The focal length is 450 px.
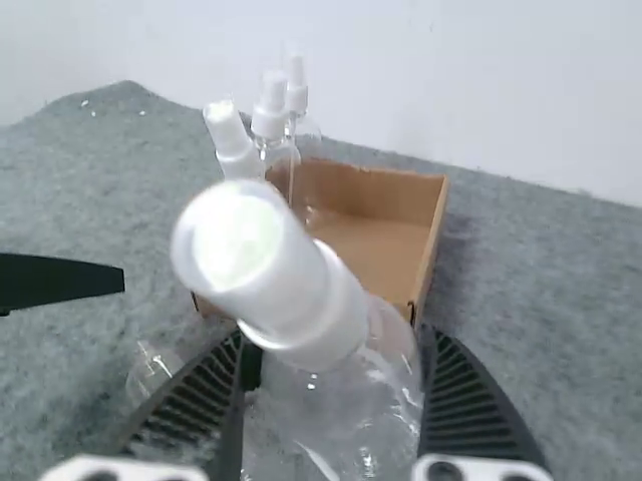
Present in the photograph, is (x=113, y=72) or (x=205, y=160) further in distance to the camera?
(x=113, y=72)

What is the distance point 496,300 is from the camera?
1.046ft

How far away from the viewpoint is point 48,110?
2.030 ft

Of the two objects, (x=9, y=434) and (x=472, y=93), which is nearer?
(x=9, y=434)

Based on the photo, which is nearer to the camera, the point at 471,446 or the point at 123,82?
the point at 471,446

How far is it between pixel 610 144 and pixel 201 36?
0.47 m

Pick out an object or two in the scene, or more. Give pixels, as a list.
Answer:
- bottle (272,273)

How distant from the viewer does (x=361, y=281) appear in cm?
33.7

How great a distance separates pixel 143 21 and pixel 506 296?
559 millimetres

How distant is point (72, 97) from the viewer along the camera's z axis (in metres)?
0.64

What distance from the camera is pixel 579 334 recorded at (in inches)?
11.56

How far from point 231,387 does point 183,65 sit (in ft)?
1.93

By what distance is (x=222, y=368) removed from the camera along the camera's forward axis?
104mm

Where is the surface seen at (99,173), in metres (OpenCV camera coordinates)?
(-0.246, -0.072, 0.482)

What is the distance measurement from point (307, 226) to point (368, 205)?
0.06m

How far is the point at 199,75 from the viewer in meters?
0.59

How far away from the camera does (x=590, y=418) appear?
0.25 meters

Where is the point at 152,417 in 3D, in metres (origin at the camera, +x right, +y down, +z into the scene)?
(-0.034, 0.033, 0.086)
